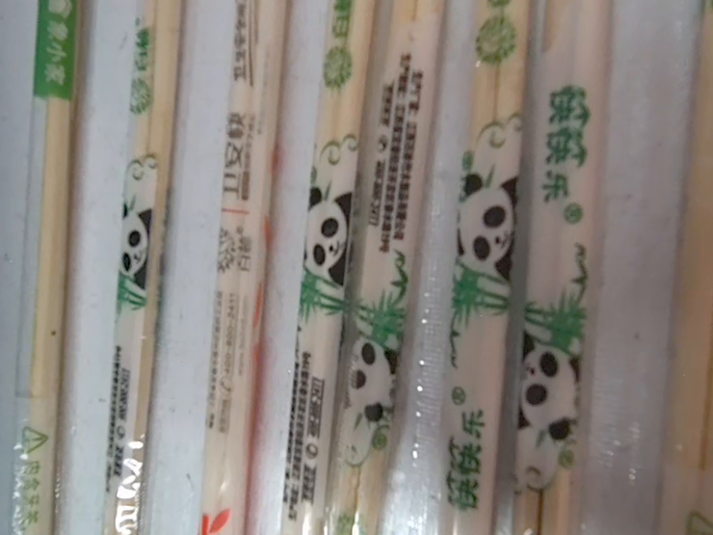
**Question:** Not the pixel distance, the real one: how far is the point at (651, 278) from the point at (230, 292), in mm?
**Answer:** My estimate is 88 mm.

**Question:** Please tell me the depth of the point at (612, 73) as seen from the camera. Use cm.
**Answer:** 12.1 cm.

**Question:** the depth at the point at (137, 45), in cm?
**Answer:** 16.0 cm, roughly.

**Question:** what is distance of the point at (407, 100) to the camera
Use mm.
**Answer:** Depth: 132 mm.

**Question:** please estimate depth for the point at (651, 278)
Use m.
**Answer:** 0.119 m.

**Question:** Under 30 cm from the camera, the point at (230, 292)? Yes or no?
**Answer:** Yes

